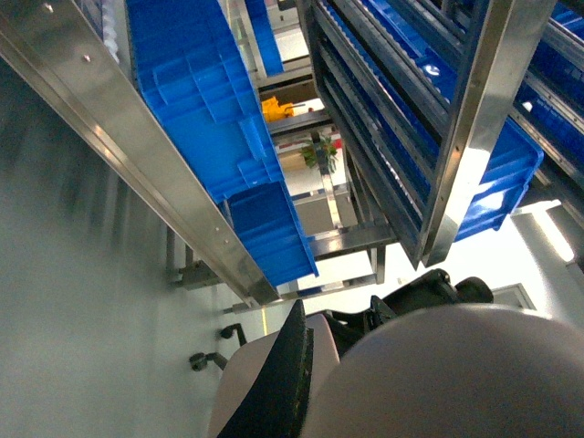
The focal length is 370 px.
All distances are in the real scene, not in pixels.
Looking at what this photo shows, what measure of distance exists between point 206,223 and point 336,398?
72.8 centimetres

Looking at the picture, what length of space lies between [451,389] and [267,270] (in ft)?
3.48

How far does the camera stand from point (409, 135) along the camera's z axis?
976 mm

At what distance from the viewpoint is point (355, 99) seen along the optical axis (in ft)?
4.15

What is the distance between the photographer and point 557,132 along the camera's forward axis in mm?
1243

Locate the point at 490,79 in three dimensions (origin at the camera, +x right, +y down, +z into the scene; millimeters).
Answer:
(298, -233, 575)

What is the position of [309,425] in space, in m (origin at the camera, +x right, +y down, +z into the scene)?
(0.002, 0.039, 0.072)

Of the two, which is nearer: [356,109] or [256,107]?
[256,107]

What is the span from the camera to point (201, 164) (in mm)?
701

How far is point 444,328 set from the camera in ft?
0.25

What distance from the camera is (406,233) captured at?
1187mm

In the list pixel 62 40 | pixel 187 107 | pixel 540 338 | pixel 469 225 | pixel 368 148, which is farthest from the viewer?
pixel 368 148

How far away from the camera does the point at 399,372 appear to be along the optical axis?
7.0 cm

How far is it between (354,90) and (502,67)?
29.94 inches

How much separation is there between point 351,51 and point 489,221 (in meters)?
0.66

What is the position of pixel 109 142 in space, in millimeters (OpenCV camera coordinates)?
(-290, -128, 552)

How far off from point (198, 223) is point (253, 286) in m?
0.40

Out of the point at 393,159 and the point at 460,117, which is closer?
the point at 460,117

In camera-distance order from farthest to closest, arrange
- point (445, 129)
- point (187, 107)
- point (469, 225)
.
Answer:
1. point (469, 225)
2. point (445, 129)
3. point (187, 107)

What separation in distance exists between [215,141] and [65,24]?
29.2 centimetres

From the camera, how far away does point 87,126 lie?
20.56 inches

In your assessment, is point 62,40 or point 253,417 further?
point 62,40

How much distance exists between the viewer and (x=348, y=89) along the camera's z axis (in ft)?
4.27
